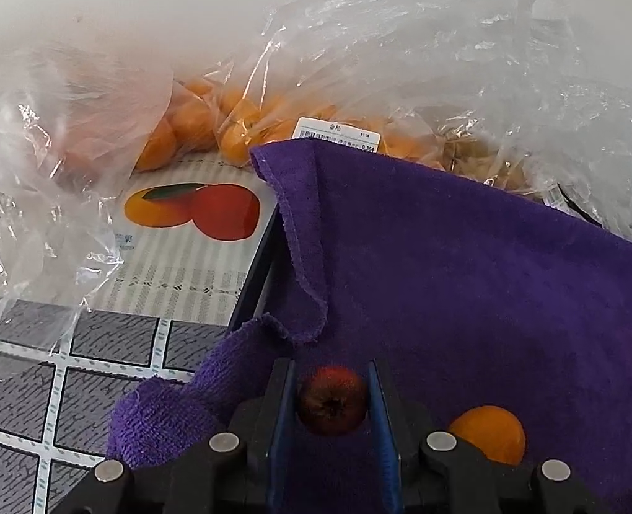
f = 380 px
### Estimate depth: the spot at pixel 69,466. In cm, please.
10.3 cm

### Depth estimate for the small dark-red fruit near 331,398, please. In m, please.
0.101 m

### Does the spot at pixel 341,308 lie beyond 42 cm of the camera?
No

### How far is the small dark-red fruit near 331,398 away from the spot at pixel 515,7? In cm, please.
25.0 cm

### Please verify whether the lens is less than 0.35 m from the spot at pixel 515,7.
Yes

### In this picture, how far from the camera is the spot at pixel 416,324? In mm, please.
177 mm

